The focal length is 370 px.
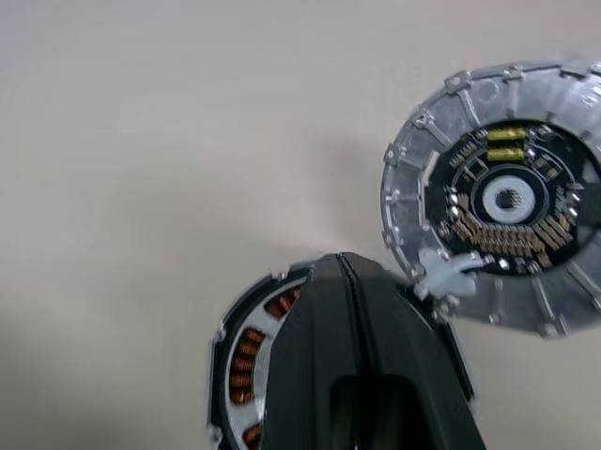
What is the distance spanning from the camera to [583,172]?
0.095 m

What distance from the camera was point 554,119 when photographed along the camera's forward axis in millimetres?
97

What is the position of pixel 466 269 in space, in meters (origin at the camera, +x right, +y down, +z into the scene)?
(0.050, 0.013, 0.108)

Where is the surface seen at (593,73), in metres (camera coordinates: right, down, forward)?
(0.076, -0.039, 0.093)

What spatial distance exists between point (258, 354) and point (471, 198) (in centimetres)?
8.2

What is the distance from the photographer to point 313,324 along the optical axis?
0.066 meters

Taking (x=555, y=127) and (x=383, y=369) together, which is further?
(x=555, y=127)

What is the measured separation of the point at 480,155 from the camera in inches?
4.29

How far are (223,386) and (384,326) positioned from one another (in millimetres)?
68

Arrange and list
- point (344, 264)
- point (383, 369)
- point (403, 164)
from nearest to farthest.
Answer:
point (383, 369)
point (344, 264)
point (403, 164)

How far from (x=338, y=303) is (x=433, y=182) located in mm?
66

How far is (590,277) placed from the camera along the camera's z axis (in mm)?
101

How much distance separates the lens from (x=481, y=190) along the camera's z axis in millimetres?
111

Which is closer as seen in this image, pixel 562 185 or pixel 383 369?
pixel 383 369

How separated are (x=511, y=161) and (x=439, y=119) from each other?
0.078 ft

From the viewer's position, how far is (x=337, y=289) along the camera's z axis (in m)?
0.074

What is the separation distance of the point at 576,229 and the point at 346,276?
0.071 m

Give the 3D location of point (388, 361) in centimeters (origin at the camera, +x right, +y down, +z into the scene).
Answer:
(1.5, 2.2, 5.9)

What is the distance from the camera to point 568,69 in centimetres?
9.4

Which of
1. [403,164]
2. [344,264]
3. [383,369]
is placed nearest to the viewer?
[383,369]

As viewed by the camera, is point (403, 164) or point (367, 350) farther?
point (403, 164)

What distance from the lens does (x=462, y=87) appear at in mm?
106
